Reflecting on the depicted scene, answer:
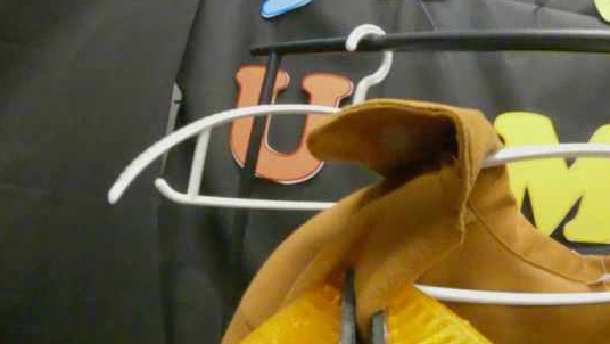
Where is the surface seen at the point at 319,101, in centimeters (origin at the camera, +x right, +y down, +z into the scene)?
(2.8, -16.4, 75.3)

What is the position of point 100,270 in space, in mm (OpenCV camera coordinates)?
(-515, 295, 779)

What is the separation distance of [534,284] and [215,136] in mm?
818

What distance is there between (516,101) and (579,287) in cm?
59.0

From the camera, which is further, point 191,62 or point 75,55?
point 191,62

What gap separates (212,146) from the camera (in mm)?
884

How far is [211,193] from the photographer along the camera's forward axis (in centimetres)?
89.7

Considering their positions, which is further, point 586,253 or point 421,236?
point 586,253

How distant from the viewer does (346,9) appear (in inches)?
28.86

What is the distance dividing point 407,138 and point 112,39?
2.647ft

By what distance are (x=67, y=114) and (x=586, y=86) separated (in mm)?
1081

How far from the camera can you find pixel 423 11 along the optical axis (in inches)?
26.20

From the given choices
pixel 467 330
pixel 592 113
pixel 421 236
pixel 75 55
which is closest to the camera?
pixel 467 330

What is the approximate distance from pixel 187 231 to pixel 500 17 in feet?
3.06

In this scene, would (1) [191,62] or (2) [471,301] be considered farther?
(1) [191,62]

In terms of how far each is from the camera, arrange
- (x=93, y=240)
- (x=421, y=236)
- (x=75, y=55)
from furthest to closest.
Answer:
(x=93, y=240), (x=75, y=55), (x=421, y=236)

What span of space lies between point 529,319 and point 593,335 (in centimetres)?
4.7

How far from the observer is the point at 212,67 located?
2.805 feet

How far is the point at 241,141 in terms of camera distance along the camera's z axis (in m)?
0.85

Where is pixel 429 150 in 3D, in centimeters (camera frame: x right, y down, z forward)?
(5.3, -1.0, 15.2)

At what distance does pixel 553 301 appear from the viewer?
0.13 metres

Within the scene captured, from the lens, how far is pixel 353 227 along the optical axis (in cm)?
14.6

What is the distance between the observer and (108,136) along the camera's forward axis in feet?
2.50
